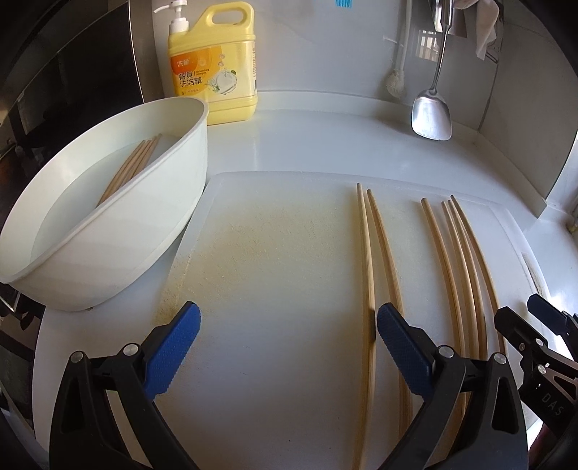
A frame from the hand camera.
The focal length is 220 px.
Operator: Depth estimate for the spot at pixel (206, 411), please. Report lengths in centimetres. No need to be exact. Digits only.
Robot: 8
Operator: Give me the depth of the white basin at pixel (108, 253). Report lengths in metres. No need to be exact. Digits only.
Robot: 0.10
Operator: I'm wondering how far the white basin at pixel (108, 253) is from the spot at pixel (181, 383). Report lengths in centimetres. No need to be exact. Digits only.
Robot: 8
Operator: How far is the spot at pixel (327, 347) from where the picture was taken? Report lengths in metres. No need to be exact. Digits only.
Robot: 0.11
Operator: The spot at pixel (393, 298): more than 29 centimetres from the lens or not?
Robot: no
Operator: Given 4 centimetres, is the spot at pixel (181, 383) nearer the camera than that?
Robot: no
